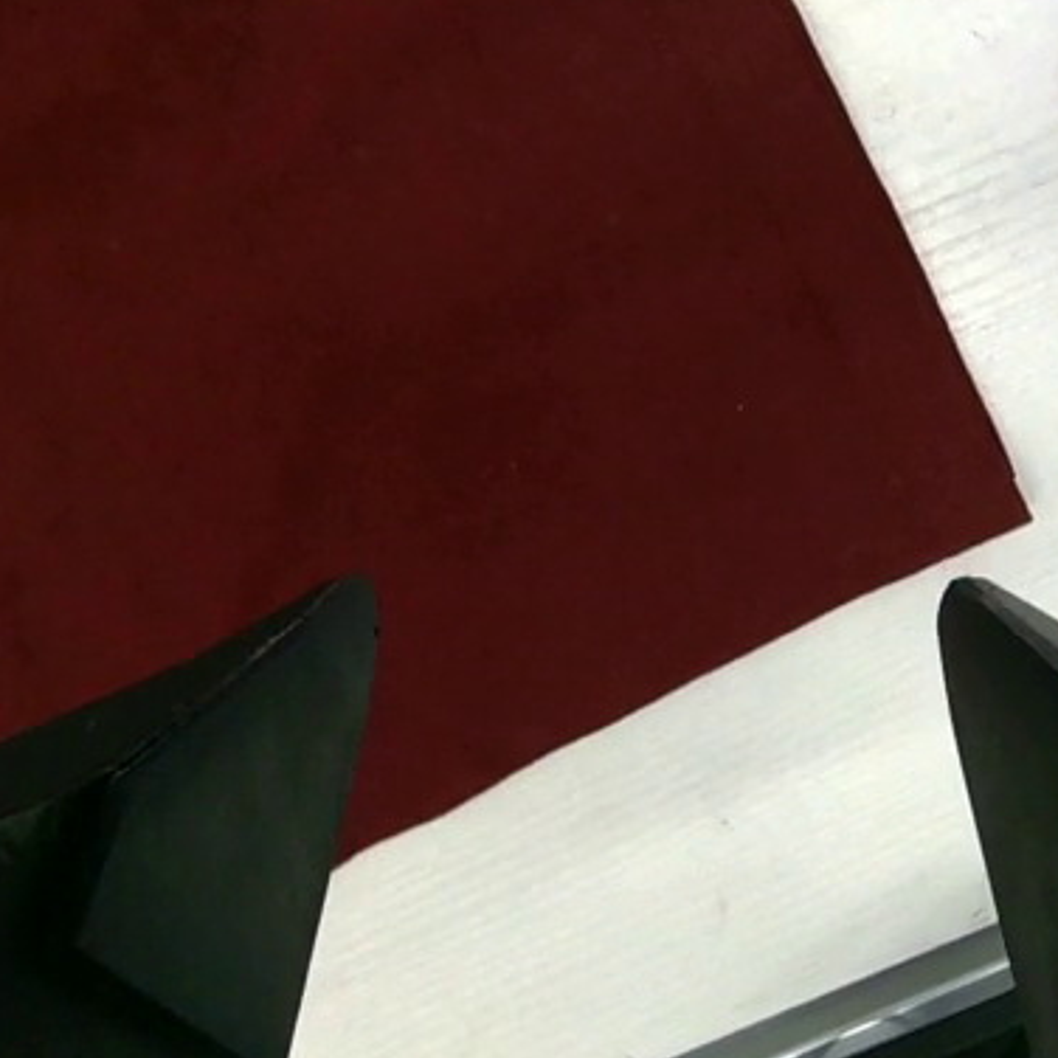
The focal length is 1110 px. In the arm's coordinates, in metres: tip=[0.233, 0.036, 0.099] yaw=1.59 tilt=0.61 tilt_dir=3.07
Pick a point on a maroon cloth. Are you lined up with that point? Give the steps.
Maroon cloth: pixel (285, 187)
Where the gripper would land, going straight down: (634, 442)
Offset right in the picture ≈ -0.068 m
Offset up in the picture ≈ 0.053 m
Picture right, in the arm's axes = (cos(yaw), sin(yaw)) = (cos(1.59), sin(1.59)) = (-0.019, 1.000)
Picture up, in the arm's axes = (-sin(yaw), cos(yaw)) = (-1.000, -0.019)
Move = offset right × picture right + offset up × picture up = -0.068 × (-0.019, 1.000) + 0.053 × (-1.000, -0.019) = (-0.052, -0.069) m
New position = tip + move = (0.233, 0.036) + (-0.052, -0.069) = (0.181, -0.033) m
Length of the move = √((-0.052)² + (-0.069)²) = 0.086 m
Lined up (within 0.02 m)? 0.086 ≥ 0.02, so no
